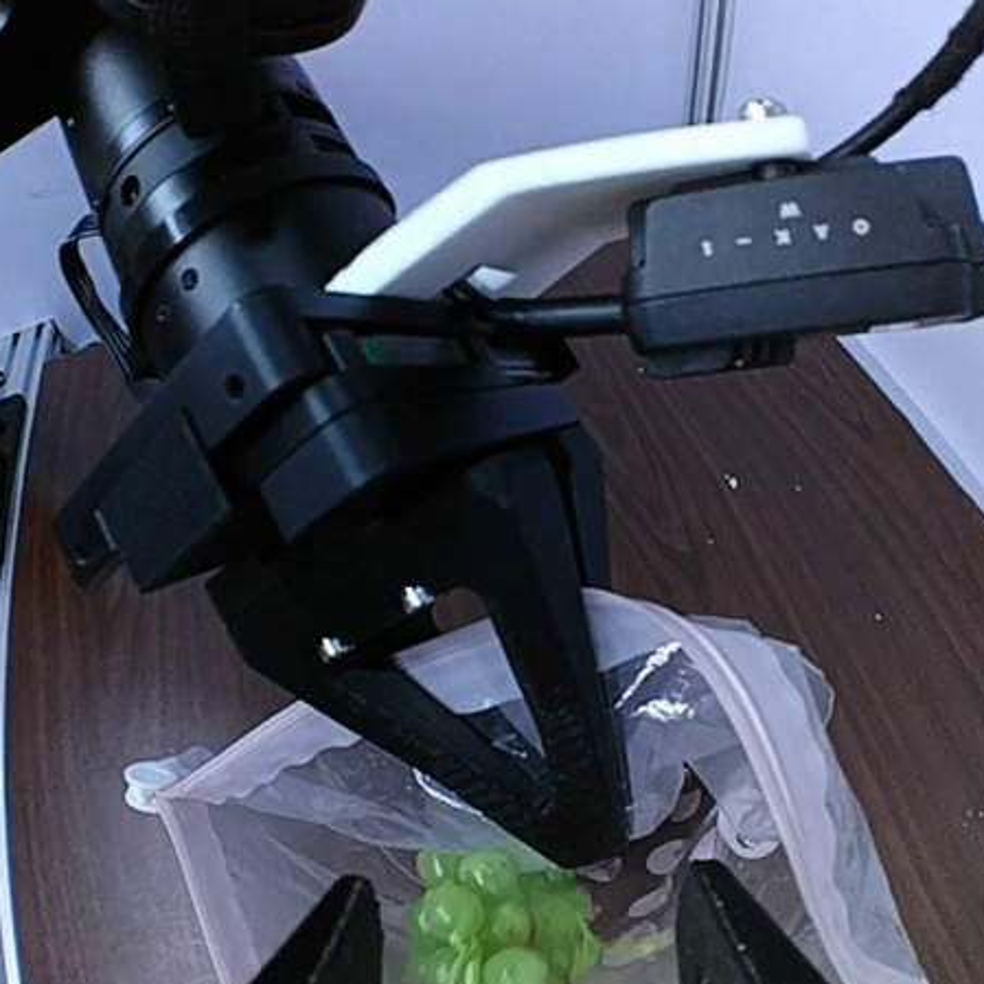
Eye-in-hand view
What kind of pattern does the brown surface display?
The brown surface displays a dark wood-grain pattern.
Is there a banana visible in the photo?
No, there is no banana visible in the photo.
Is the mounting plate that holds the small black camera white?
Yes, it is white.
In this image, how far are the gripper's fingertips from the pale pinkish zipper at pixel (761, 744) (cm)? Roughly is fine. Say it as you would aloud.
Four centimetres.
